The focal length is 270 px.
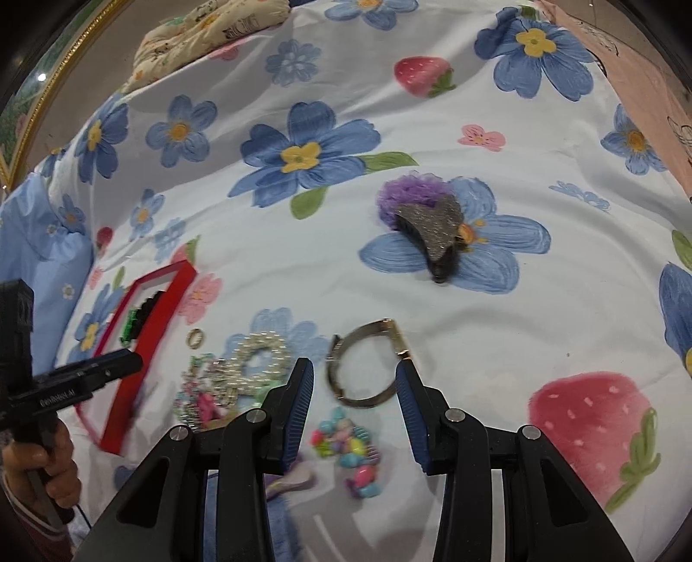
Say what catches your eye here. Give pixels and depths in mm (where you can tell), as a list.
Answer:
- wristwatch (367, 363): 181 mm
- colourful bead bracelet (350, 445)

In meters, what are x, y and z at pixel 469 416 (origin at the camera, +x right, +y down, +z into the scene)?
(0.039, 0.039, 0.074)

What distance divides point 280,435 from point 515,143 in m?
0.472

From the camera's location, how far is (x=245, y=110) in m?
0.405

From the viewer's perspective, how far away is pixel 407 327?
0.619ft

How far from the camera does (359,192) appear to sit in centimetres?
32.1

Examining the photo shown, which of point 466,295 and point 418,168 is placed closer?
point 466,295

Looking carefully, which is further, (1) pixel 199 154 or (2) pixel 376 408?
(1) pixel 199 154

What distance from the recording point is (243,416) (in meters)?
0.075

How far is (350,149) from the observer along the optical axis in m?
0.401

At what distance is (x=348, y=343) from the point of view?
19.4cm

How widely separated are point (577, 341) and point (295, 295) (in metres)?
0.240

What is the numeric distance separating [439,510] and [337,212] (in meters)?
0.304

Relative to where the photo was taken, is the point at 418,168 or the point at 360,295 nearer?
the point at 360,295

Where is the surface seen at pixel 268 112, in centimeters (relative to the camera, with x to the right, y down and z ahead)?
(-16.1, -36.0, 41.1)

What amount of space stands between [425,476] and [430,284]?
0.461ft

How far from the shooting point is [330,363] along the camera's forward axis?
184 millimetres

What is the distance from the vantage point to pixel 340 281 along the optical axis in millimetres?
236
